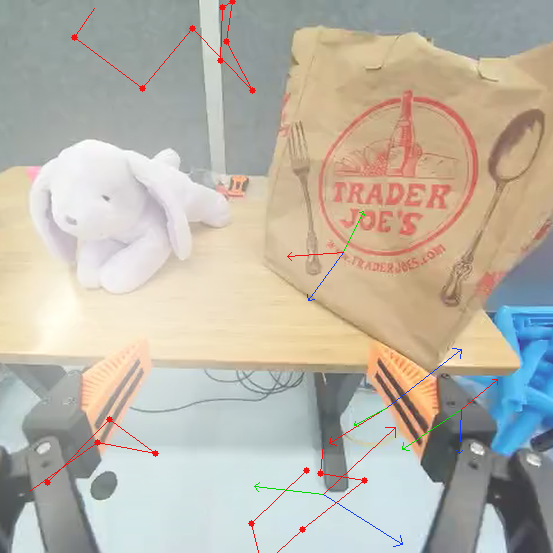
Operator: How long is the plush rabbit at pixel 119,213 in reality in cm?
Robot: 26.8
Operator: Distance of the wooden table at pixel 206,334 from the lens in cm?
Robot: 36.6
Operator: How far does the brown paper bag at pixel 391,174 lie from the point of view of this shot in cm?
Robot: 33.8
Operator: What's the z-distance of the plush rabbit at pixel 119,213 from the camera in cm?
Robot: 35.2
